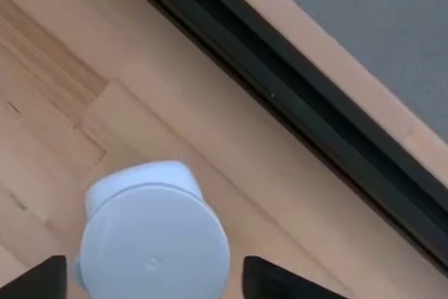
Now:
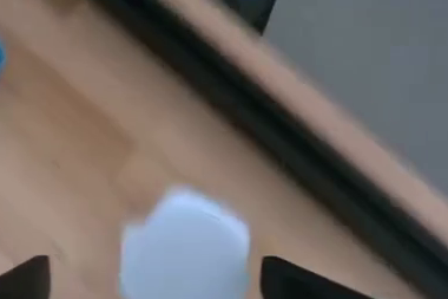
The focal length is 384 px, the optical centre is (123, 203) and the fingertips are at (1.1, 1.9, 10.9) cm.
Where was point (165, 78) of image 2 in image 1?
[139, 2]
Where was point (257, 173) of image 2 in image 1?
[242, 113]
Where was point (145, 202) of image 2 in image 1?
[117, 148]
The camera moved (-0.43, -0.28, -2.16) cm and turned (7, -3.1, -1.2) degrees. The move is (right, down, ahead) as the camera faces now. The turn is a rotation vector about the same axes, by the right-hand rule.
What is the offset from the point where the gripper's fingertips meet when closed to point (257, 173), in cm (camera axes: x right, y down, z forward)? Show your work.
Same point in image 1: (242, 113)
Lens distortion: small
Corrected for the turn = (242, 113) rotated by (-7, 3.1, 1.2) degrees = (264, 163)
Disparity in y = 163 - 173 = -10 px
Pixels from centre = 163 - 203 = -40 px
Depth = (focal length * move down - pixels from centre * move ahead) / disparity = (384 * (-0.28) - (-40) * (-2.16)) / (-10) = (-107.52 - 86.4) / (-10) = -193.92 / (-10) = 19.4 cm
Right of the camera = (x - centre x) * depth / focal length = (257 - 123) * 19.4 / 384 = 6.8 cm
Down from the camera = (y - centre y) * depth / focal length = (173 - 203) * 19.4 / 384 = -1.5 cm
From the fingertips = (right, down, depth) - fingertips = (6.8, -1.5, 19.4) - (1.1, 1.9, 10.9) = (5.7, -3.4, 8.5) cm
Between the fingers? no
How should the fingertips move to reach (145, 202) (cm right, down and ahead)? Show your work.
Same point in image 1: (117, 148)
Lens distortion: small
Corrected for the turn = (117, 148) rotated by (-7, 3.1, 1.2) degrees = (138, 195)
Disparity in x = 138 - 145 = -7 px, too small to triangulate
Depth: about 20.1 cm
Right of the camera = (x - centre x) * depth / focal length = (145 - 123) * 20.1 / 384 = 1.2 cm
Down from the camera = (y - centre y) * depth / focal length = (202 - 203) * 20.1 / 384 = -0.1 cm
From the fingertips = (right, down, depth) - fingertips = (1.2, -0.1, 20.1) - (1.1, 1.9, 10.9) = (0.1, -2.0, 9.2) cm
Between the fingers? no
